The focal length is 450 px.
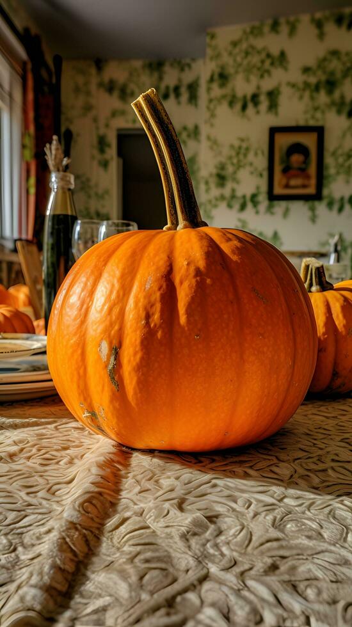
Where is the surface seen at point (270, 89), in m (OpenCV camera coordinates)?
(0.89, -2.11, 4.20)

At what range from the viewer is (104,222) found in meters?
1.02

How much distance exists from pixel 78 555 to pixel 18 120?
4495 millimetres

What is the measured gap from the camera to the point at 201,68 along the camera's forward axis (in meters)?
4.71

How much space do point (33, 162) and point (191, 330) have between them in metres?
4.24

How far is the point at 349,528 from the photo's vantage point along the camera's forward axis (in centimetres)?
32

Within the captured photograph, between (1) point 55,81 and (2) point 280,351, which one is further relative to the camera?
(1) point 55,81

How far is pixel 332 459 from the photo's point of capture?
448 mm

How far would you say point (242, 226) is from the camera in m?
4.40

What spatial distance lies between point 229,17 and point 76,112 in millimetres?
1855

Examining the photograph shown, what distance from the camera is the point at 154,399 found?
1.43ft

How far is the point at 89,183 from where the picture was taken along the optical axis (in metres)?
4.96

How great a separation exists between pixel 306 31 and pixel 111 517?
4.79 metres

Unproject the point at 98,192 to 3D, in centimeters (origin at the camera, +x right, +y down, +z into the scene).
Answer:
(-86, -135, 497)

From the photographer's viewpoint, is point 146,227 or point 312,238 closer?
point 312,238

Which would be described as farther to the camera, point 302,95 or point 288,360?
point 302,95

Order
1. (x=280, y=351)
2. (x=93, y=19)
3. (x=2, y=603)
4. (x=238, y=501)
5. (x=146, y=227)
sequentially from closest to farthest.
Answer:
(x=2, y=603)
(x=238, y=501)
(x=280, y=351)
(x=93, y=19)
(x=146, y=227)

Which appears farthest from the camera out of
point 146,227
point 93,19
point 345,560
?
point 146,227

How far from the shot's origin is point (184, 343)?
0.44m

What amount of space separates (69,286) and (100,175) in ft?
15.5

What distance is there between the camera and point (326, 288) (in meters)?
0.79

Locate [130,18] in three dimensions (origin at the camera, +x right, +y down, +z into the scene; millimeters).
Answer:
(-400, -2617, 3947)

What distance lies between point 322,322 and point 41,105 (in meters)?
4.51
